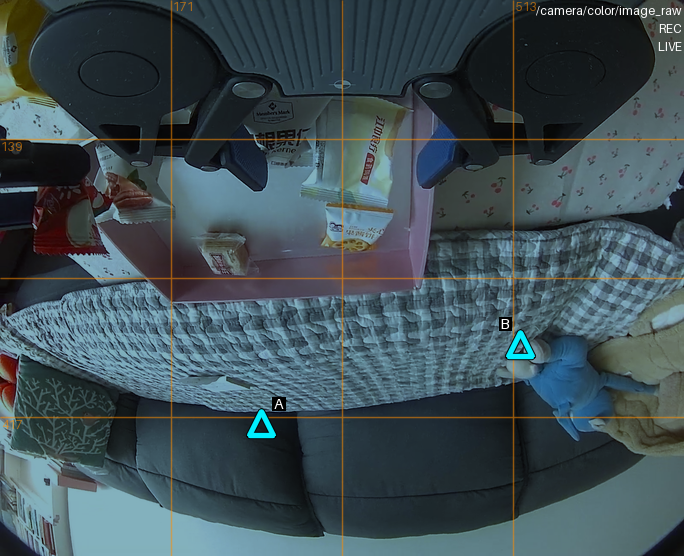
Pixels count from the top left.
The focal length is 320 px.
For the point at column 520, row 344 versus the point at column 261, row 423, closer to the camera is the point at column 520, row 344.
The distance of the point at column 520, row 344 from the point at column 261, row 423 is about 65.6 centimeters.
